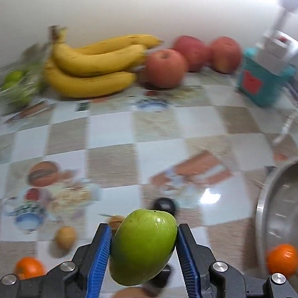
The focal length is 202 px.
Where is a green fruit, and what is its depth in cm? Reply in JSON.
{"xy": [144, 246], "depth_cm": 10.0}
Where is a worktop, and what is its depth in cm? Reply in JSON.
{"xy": [170, 127], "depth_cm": 27.8}
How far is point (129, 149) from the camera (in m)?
0.263
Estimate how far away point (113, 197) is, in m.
0.235
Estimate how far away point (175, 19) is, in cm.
32.2
